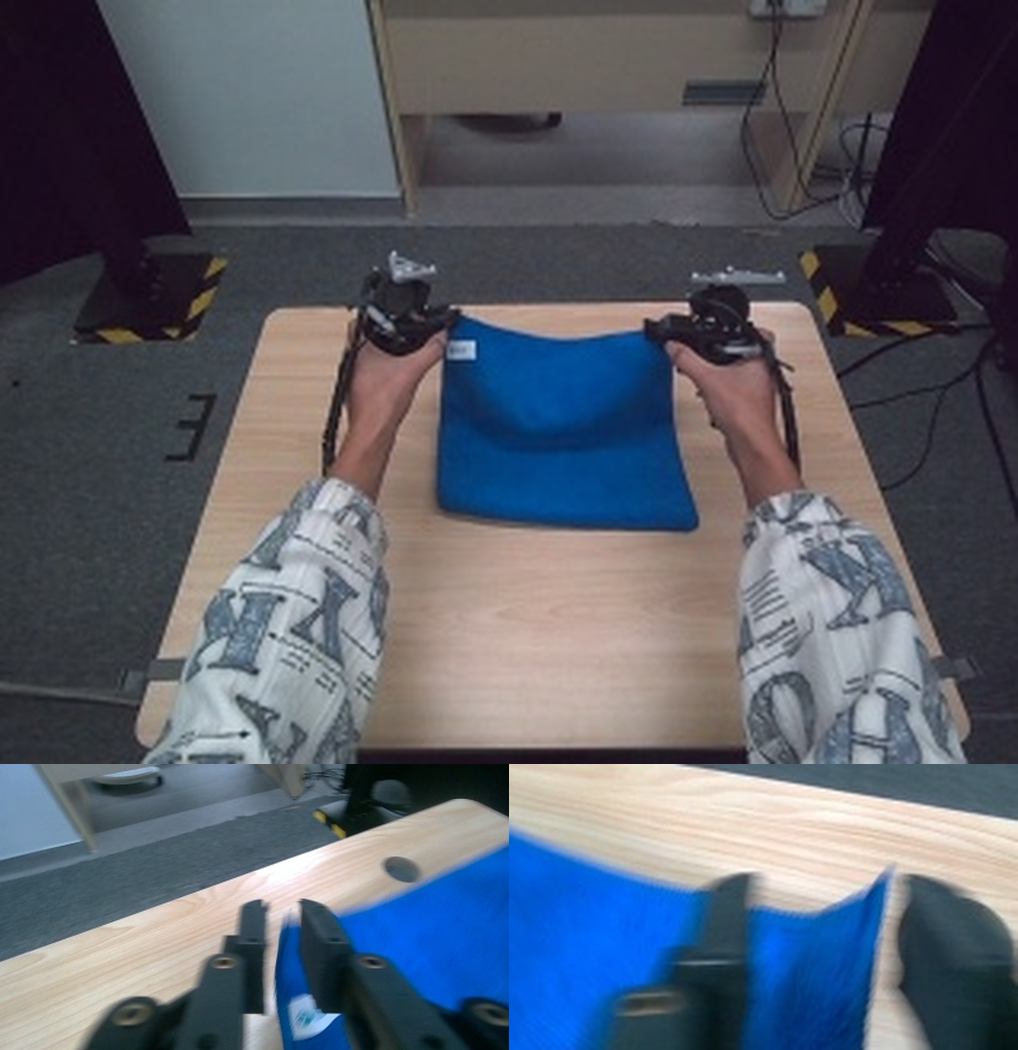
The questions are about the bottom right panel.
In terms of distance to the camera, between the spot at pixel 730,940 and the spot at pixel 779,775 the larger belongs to the spot at pixel 779,775.
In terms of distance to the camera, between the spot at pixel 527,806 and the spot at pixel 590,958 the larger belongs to the spot at pixel 527,806.
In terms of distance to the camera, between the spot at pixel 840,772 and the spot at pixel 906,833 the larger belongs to the spot at pixel 840,772.
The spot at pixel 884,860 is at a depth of eleven inches.
